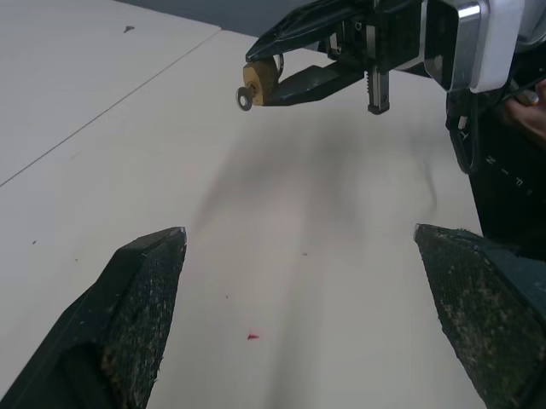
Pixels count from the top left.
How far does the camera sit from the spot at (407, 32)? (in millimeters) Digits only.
179
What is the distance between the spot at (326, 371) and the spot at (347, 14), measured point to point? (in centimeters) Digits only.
19.7
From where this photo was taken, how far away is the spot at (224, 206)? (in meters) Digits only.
0.257
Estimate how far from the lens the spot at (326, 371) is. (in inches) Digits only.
7.2
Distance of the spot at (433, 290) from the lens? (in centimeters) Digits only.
9.2
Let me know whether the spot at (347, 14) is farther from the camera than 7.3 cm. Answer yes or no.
Yes
